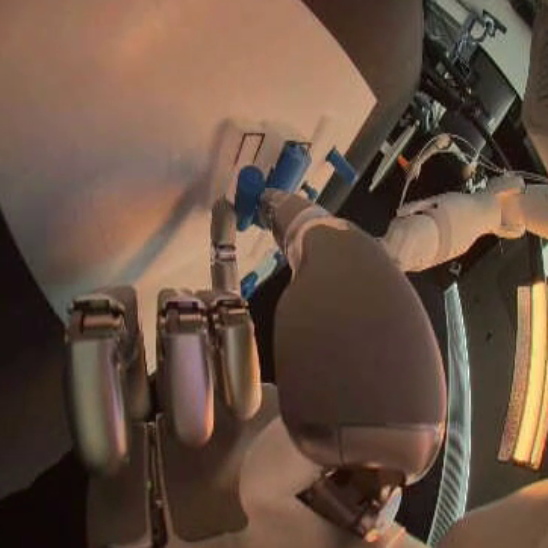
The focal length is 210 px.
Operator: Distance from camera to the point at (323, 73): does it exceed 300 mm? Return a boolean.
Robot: False
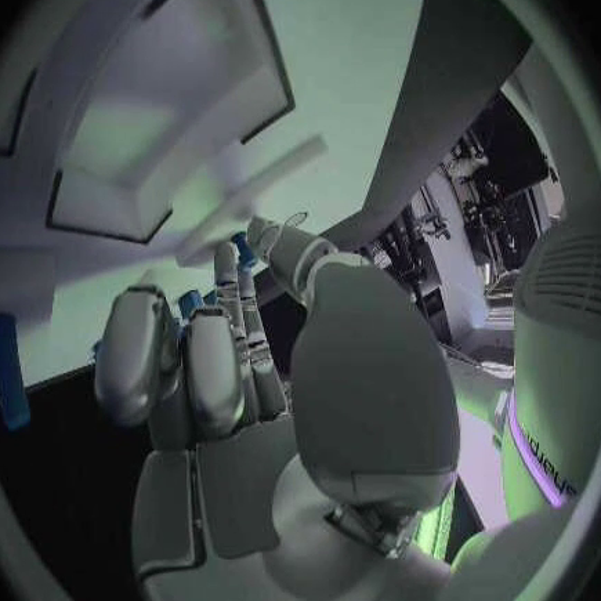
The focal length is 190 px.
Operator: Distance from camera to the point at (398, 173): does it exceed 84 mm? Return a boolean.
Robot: True
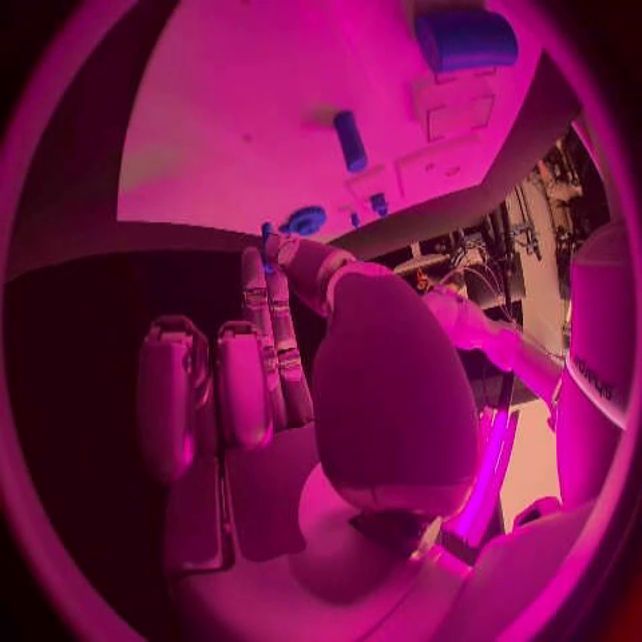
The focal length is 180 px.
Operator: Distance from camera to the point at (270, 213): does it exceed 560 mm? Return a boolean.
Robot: False
